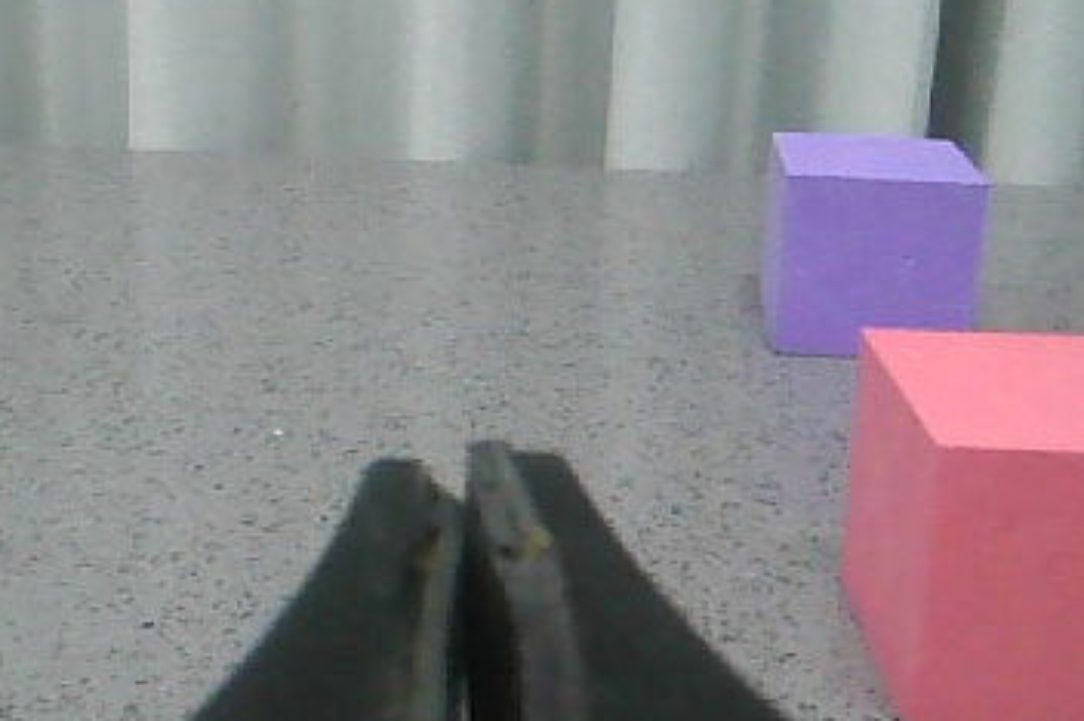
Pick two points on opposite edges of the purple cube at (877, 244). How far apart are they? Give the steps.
Real size ≈ 6.6 cm
Edges: (765, 244), (983, 244)
Size in pixels = 983 - 765 = 218 px
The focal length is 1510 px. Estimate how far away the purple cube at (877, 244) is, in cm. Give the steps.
Depth = focal length * real size / size in pixels = 1510 * 6.6 / 218 = 45.7 cm
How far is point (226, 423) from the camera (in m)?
0.42
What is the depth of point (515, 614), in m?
0.09
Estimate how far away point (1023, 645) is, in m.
0.29
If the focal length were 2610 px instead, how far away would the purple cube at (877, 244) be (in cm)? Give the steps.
Depth = focal length * real size / size in pixels = 2610 * 6.6 / 218 = 79.0 cm
